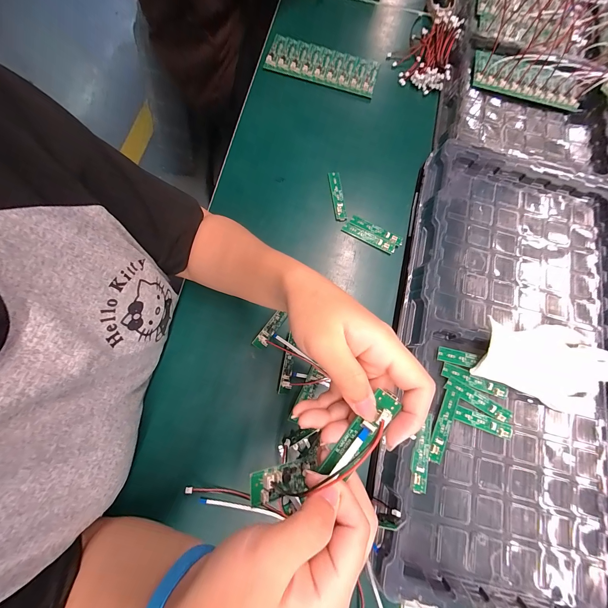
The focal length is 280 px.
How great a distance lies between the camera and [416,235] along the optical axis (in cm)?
40.0

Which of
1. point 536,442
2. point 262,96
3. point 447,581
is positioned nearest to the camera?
point 447,581

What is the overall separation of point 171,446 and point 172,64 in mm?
841

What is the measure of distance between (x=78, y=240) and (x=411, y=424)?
10.40 inches

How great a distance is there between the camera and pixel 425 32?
51.3 cm

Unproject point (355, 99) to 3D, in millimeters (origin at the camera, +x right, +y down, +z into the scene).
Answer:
(91, -361, 486)

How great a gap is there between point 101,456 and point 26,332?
0.377 ft

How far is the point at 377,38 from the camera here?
524mm

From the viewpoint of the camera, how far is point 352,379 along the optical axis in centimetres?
15.8

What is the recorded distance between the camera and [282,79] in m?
0.484

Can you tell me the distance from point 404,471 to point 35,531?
0.306 m

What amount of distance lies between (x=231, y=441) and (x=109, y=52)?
2.172m

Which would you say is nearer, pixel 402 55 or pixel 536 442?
pixel 536 442

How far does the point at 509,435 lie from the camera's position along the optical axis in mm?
324

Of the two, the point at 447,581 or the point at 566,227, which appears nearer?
the point at 447,581

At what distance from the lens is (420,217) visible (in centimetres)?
40.2

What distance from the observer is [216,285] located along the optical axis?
315 millimetres

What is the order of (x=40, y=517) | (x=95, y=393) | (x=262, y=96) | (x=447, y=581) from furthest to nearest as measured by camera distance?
1. (x=262, y=96)
2. (x=447, y=581)
3. (x=95, y=393)
4. (x=40, y=517)

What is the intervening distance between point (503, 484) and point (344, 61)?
26.86 inches

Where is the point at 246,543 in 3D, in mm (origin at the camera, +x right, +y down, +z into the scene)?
(-29, 121, 140)

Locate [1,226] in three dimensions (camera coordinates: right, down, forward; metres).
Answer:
(-0.188, -0.048, 0.172)

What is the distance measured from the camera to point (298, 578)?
13.4cm

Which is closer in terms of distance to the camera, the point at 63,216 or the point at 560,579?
the point at 63,216
